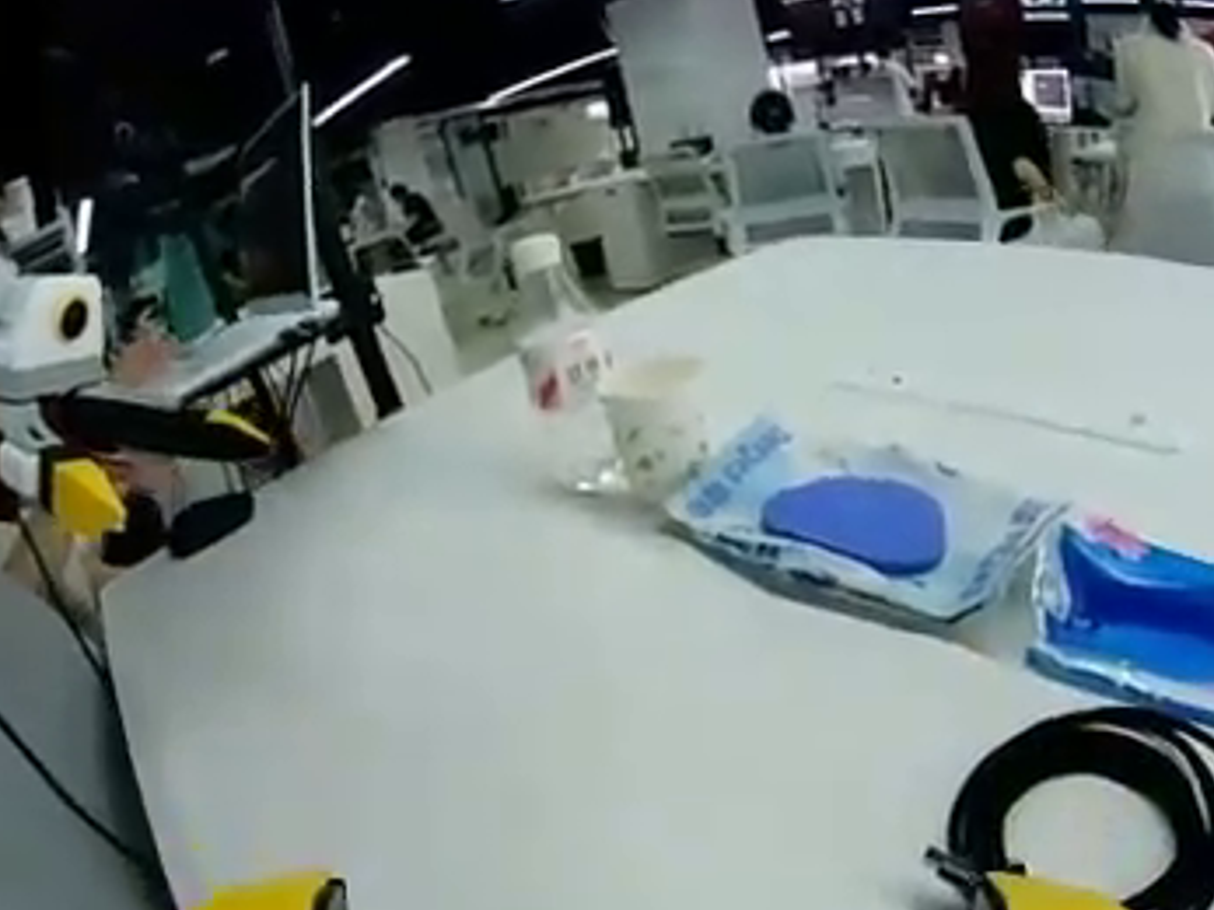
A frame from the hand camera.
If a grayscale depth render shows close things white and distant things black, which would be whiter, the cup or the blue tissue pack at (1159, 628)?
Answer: the blue tissue pack
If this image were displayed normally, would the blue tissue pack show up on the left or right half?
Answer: right
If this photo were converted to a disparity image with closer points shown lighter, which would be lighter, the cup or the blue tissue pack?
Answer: the blue tissue pack
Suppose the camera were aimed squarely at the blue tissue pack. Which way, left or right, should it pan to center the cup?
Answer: left
